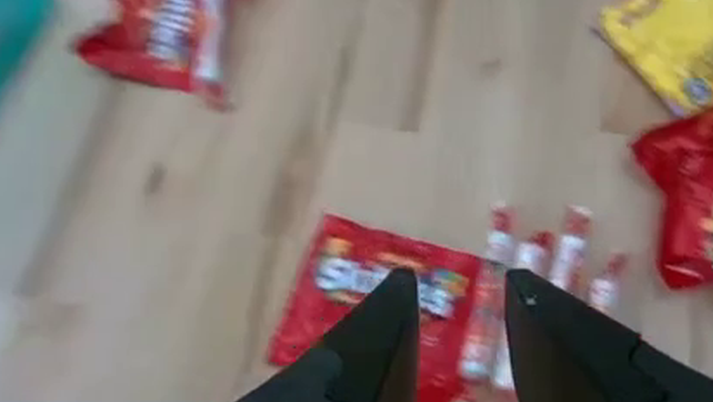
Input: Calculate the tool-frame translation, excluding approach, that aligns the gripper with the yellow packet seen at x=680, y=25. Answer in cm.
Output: 12.2 centimetres right, 4.0 centimetres up
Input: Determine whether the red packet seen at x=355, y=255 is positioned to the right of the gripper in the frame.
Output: no
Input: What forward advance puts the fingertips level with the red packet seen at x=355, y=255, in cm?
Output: 13.0 centimetres
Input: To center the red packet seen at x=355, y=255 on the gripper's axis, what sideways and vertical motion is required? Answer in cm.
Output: 3.6 centimetres left, 5.6 centimetres down
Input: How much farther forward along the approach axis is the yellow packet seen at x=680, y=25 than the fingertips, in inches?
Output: 7.6 inches
